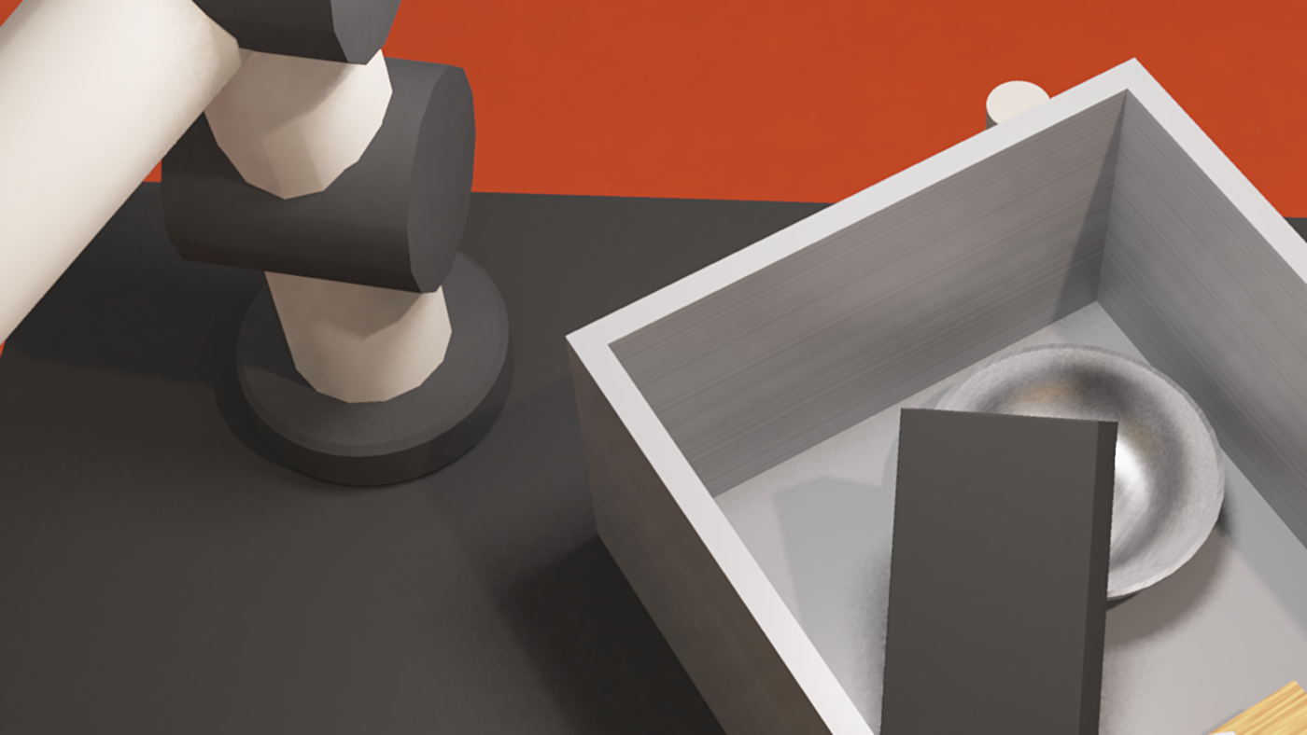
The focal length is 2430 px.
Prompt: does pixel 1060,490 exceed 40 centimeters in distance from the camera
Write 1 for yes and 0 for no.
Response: 1

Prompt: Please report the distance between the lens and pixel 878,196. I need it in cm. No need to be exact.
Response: about 109 centimeters

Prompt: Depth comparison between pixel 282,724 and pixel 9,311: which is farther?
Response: pixel 282,724

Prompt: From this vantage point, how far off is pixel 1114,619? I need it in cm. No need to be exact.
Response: about 115 centimeters

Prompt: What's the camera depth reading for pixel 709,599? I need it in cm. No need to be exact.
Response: about 104 centimeters

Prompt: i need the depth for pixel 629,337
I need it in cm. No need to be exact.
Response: about 106 centimeters

